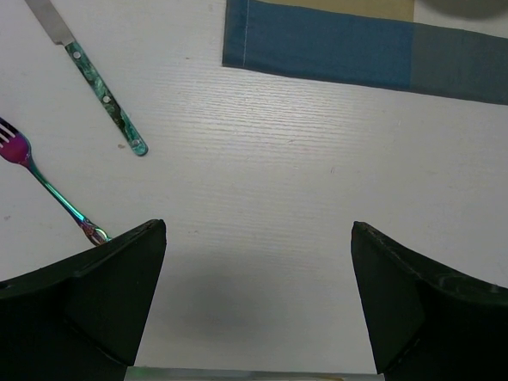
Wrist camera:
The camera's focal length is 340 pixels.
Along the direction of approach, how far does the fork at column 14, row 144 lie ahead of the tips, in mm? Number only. 139
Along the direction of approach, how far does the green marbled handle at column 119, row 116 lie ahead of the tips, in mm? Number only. 162
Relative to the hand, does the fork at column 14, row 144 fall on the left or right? left
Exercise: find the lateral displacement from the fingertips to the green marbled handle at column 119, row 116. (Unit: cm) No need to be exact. left by 13
